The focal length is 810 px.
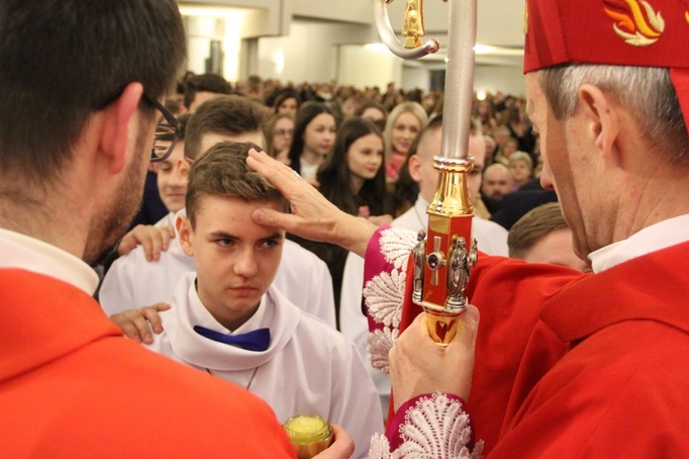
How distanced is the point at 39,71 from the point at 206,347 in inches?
56.5

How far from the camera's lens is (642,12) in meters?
1.32

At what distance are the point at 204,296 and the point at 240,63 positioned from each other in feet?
50.7

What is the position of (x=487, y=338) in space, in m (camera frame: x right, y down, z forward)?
(0.32, 0.24, 1.82)

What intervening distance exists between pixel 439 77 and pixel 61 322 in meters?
26.7

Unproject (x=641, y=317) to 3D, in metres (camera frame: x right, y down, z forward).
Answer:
(0.46, 0.14, 1.25)

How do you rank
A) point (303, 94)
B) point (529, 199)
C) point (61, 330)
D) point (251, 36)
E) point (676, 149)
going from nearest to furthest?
point (61, 330) < point (676, 149) < point (529, 199) < point (303, 94) < point (251, 36)

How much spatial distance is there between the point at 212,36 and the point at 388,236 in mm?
16717

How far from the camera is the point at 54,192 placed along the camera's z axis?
1.10 metres

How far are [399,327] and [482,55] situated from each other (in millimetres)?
20452

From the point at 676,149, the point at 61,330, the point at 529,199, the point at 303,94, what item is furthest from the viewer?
the point at 303,94

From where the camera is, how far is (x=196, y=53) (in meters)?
18.3

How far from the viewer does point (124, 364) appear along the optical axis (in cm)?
104

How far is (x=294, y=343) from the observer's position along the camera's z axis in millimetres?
2501

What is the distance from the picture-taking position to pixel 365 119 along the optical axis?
18.0ft

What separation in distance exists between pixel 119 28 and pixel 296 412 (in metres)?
1.58

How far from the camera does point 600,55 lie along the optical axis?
1335mm

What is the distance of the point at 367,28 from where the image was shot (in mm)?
19273

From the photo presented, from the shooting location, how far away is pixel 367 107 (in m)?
7.96

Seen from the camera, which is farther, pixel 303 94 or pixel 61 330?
pixel 303 94

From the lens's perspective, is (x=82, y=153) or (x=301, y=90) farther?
(x=301, y=90)

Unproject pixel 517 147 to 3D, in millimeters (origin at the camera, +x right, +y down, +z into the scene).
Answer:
(2097, -997, 9760)
